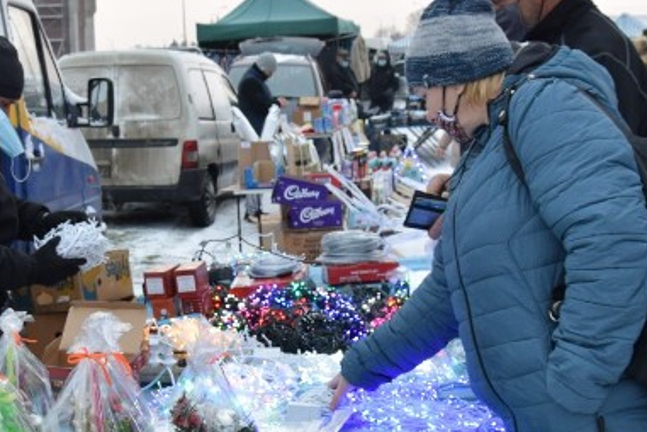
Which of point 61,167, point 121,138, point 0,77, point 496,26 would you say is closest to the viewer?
point 496,26

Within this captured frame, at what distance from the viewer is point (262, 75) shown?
1228 cm

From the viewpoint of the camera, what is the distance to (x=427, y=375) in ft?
9.84

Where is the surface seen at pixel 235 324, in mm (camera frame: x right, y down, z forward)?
(-317, 388, 3338)

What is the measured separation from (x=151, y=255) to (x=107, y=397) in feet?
23.3

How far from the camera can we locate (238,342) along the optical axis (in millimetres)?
3079

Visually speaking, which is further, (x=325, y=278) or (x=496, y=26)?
(x=325, y=278)

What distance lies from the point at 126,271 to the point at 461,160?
1736 mm

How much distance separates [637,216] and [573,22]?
1.57 meters

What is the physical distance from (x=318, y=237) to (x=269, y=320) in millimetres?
1635

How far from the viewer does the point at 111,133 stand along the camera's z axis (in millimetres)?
10328

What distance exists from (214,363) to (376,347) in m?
0.44

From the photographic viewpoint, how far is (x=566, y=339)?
6.09ft

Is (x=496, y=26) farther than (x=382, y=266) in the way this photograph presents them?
No

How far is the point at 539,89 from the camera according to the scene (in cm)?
199

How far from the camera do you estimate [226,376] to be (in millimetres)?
2591

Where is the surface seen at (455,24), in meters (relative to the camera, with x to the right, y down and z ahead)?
(0.30, -0.43, 2.17)

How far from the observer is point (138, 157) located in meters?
10.3

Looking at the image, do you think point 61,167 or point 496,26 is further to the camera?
point 61,167

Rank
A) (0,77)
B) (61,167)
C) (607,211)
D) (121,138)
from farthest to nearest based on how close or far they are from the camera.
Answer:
(121,138) > (61,167) > (0,77) > (607,211)

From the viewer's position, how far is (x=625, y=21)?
2153cm

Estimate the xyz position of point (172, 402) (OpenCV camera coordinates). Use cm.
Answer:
(-42, 51, 256)

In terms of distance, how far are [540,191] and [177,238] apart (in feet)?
28.1
